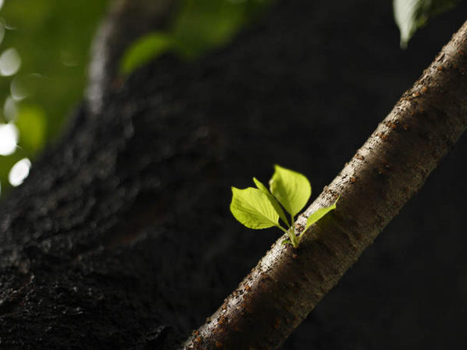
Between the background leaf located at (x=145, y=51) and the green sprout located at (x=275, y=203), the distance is 398 mm.
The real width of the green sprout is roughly 63 mm.
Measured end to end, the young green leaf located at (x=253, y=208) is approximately 35 mm.
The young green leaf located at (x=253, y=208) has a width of 21 mm.
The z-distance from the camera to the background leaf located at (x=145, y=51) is 687 mm.
